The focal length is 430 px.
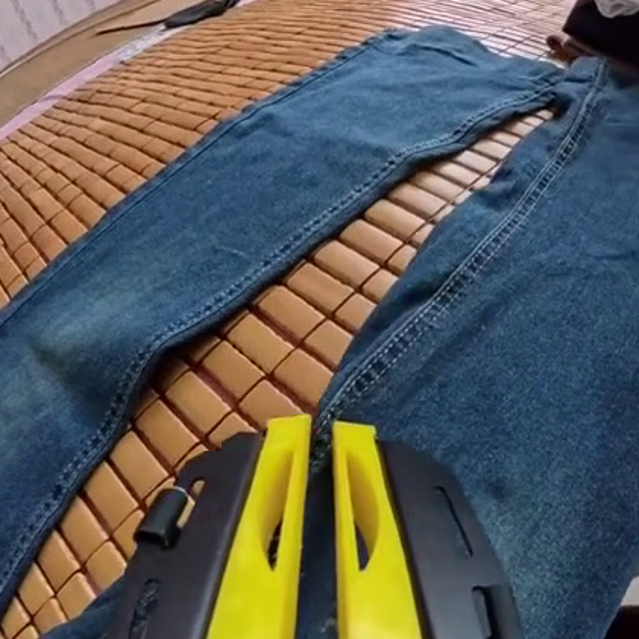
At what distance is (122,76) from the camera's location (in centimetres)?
66.8

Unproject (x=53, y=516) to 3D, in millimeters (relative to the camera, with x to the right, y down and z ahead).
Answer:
(-160, 108, 205)

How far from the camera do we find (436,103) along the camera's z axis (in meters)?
0.394

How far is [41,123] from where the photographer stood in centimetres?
63.8

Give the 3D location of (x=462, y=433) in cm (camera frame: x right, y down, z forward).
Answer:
(6.8, 5.2, 19.0)

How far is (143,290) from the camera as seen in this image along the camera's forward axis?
12.00 inches

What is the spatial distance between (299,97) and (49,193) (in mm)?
308

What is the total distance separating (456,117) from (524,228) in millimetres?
167

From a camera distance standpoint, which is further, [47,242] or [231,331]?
[47,242]

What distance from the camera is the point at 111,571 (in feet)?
0.612

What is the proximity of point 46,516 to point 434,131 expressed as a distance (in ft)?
1.358

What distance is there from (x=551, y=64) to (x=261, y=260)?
1.454ft

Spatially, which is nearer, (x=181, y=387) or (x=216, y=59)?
(x=181, y=387)

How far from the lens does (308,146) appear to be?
14.76 inches

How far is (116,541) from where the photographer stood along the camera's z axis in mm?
198

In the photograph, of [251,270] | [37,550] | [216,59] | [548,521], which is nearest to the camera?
[548,521]

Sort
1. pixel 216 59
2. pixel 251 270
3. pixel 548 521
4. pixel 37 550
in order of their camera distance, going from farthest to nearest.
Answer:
1. pixel 216 59
2. pixel 251 270
3. pixel 37 550
4. pixel 548 521

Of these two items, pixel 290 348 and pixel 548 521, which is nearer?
pixel 548 521

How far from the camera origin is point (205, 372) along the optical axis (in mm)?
254

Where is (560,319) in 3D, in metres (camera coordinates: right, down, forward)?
(0.134, -0.005, 0.219)

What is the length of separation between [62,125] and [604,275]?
2.429 ft

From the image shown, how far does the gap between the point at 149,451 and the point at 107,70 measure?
82.5cm

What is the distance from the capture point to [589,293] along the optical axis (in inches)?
8.94
